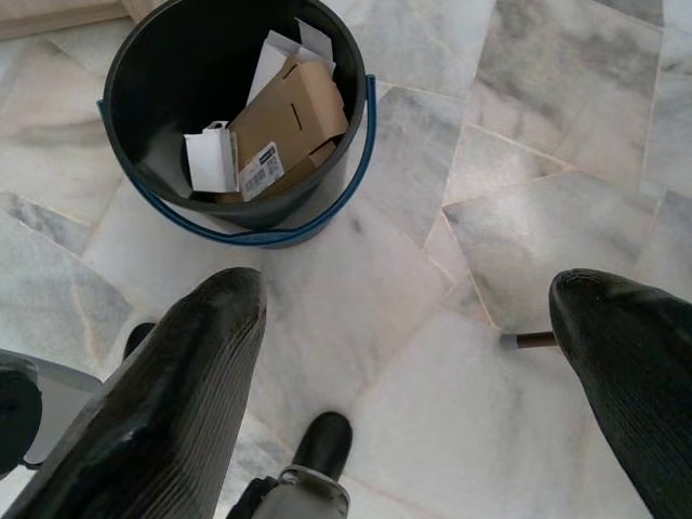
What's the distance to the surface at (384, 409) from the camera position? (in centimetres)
66.2
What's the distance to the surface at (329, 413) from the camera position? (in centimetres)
65.6
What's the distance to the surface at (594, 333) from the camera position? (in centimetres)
8.2
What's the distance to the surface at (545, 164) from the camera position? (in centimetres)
76.1
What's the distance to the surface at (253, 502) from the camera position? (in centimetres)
27.4
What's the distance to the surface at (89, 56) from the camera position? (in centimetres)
82.6
